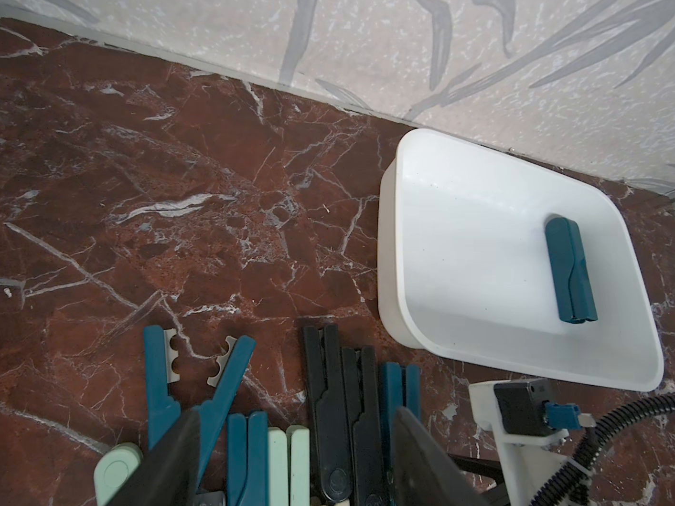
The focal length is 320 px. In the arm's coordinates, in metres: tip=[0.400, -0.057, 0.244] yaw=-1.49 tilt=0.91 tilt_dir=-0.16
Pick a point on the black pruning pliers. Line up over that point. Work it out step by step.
Black pruning pliers: at (327, 432)
Going straight down, the gripper lands at: (226, 405)
Error right in the image ≈ 0.091 m
Error up in the image ≈ -0.022 m
Image right, in the arm's axes = (cos(yaw), sin(yaw)) = (cos(-1.49), sin(-1.49)) = (0.081, -0.997)
Image up, in the arm's axes = (-sin(yaw), cos(yaw)) = (0.997, 0.081)
Move = error right × image right + error up × image up = 0.091 × (0.081, -0.997) + (-0.022) × (0.997, 0.081) = (-0.015, -0.093) m
Goal = tip + move = (0.400, -0.057) + (-0.015, -0.093) = (0.385, -0.150) m
Length of the move = √((-0.015)² + (-0.093)²) = 0.094 m
Already lined up (within 0.02 m)? 0.094 ≥ 0.02, so no
